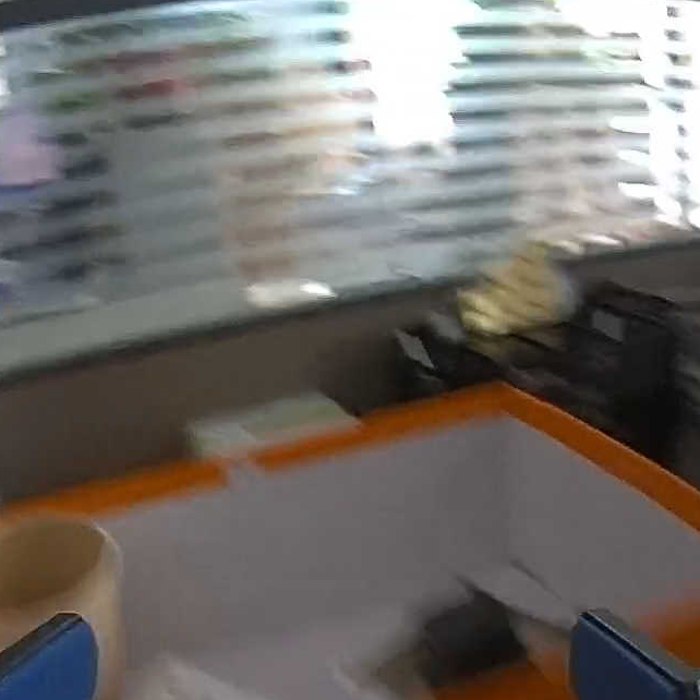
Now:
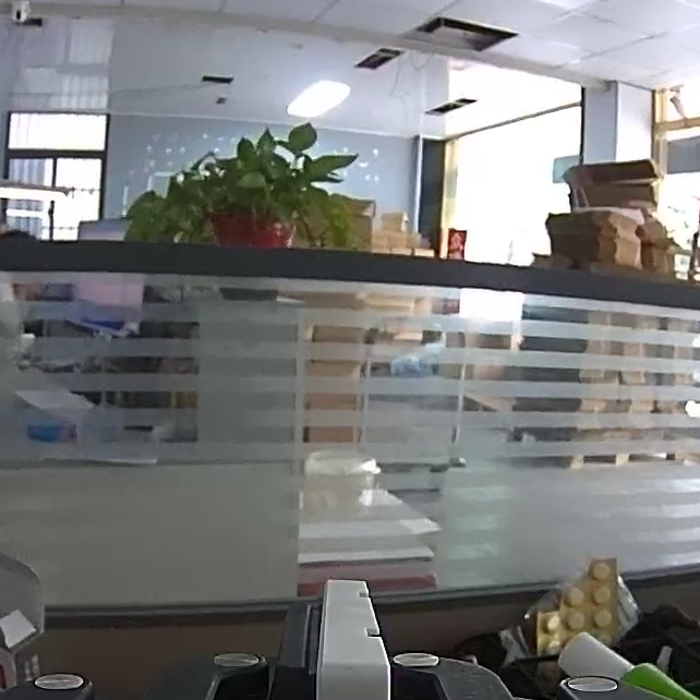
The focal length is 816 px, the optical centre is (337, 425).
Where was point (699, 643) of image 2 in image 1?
[642, 307]
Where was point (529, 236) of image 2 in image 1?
[438, 49]
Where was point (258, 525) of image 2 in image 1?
[168, 245]
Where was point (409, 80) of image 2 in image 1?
out of view
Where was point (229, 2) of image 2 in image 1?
out of view
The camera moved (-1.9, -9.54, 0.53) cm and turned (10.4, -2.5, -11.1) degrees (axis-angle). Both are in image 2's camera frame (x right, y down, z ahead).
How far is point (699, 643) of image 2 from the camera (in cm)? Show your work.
Match in image 1: (642, 307)
Lens distortion: too large to triangulate
Depth ~ 52.3 cm
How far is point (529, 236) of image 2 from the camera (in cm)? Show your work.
Match in image 1: (438, 49)
Lens distortion: too large to triangulate
Depth ~ 529.7 cm
